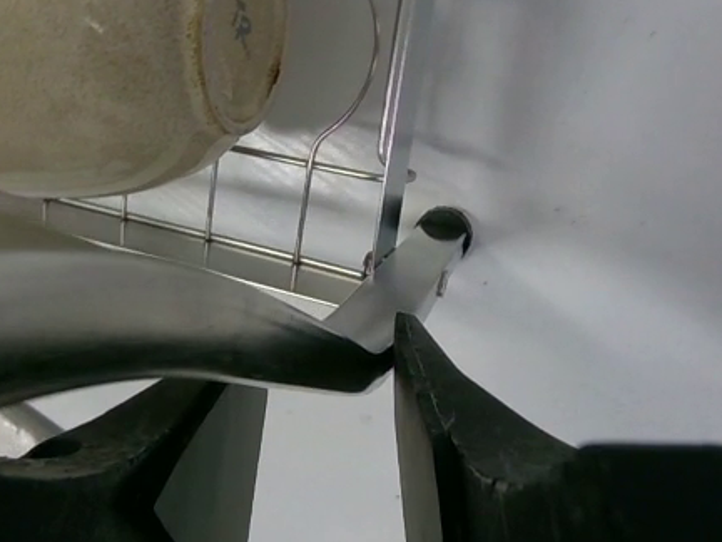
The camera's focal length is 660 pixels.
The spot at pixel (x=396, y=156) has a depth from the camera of 26.9 centimetres.
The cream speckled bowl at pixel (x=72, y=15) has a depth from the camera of 16.0 centimetres.
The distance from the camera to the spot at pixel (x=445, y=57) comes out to 25.2 centimetres.
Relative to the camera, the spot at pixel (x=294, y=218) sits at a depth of 29.2 centimetres.
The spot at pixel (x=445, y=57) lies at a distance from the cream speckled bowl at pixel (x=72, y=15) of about 14.1 centimetres.
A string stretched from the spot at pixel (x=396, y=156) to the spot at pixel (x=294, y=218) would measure 5.5 centimetres.
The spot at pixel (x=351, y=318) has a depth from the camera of 16.1 centimetres.
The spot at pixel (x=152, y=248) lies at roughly 31.6 centimetres from the camera.
